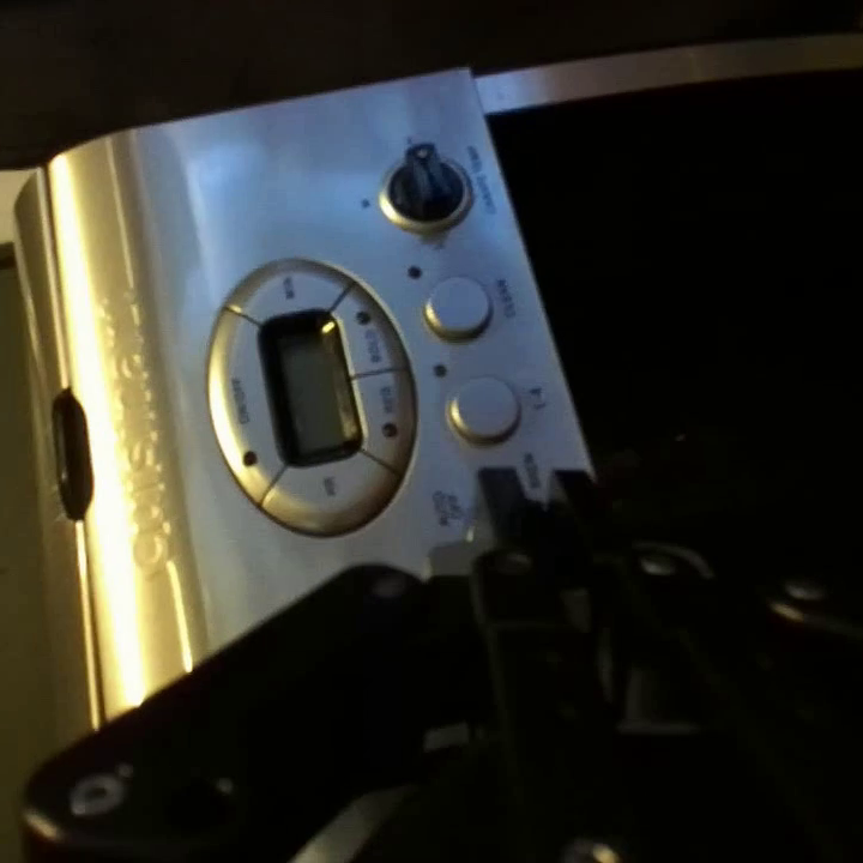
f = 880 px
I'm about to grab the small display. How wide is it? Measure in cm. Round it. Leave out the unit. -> 2
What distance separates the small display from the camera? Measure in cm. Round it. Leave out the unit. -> 20
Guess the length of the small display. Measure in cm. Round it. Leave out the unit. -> 3
